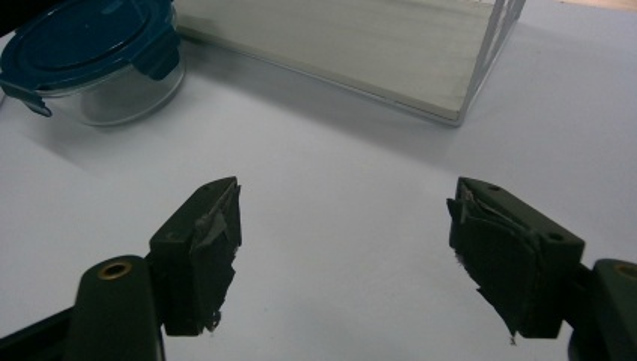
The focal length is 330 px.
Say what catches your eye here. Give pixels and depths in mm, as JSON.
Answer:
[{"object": "container", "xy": [90, 53], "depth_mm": 255}]

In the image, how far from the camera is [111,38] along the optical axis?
26.3 centimetres

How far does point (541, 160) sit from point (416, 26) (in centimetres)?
16.9

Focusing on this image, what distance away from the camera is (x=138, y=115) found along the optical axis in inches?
11.94

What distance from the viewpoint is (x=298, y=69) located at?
12.28 inches

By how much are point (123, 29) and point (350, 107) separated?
200 millimetres

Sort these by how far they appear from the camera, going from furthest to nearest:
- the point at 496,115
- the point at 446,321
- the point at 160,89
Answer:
the point at 160,89 → the point at 496,115 → the point at 446,321

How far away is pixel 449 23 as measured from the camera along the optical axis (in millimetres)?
308

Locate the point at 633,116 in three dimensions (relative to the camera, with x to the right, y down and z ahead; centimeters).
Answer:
(23.5, -4.7, 24.2)

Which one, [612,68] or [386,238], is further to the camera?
[612,68]

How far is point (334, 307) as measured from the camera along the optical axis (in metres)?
0.195

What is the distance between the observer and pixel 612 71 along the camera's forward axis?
26.9 cm

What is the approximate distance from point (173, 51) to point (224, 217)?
0.811ft

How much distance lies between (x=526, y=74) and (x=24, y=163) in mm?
452

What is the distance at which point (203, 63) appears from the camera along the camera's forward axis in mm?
344

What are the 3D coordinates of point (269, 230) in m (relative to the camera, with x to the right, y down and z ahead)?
(-0.034, 0.035, 0.228)

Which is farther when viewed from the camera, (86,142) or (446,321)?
(86,142)

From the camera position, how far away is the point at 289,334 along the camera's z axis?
19.0 cm
